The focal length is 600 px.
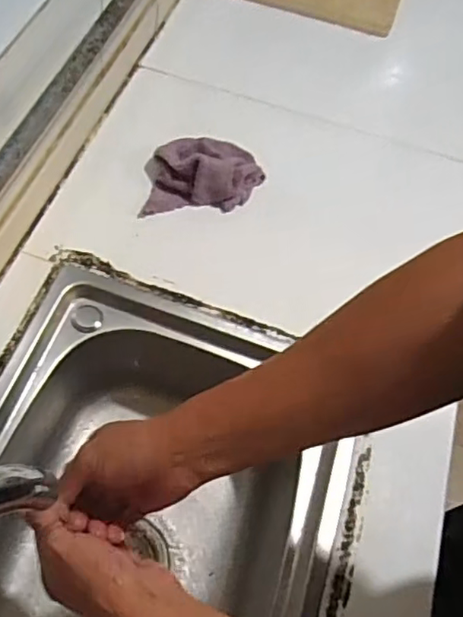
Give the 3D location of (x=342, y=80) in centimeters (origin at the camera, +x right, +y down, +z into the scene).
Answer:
(24.8, -54.3, 153.6)

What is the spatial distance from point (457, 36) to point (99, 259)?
1.23 metres

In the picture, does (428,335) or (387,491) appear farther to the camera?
(387,491)

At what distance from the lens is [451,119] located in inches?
68.91

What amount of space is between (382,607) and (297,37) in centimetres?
116.6

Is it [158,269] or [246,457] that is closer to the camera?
[246,457]

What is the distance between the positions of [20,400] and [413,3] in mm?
1280

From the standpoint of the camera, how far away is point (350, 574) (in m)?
0.58

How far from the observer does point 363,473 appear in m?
0.63

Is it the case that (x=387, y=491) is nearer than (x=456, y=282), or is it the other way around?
(x=456, y=282)

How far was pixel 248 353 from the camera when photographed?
0.70 meters

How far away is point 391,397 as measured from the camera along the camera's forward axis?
0.41 meters

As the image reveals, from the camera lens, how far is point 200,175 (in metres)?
0.77

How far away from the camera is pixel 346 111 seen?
161.8cm

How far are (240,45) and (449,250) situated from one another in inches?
41.06

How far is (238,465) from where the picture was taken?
431 millimetres

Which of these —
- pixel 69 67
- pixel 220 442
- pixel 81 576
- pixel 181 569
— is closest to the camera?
pixel 81 576

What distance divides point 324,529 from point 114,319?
1.046ft

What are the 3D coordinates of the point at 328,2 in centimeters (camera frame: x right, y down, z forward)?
(15.0, -51.5, 108.7)

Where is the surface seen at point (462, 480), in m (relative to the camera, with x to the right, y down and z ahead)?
(0.271, 0.212, 0.778)

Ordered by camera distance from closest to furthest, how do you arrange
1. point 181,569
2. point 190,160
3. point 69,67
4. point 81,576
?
1. point 81,576
2. point 69,67
3. point 181,569
4. point 190,160

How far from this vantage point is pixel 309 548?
0.59 metres

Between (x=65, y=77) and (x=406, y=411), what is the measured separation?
1.399 ft
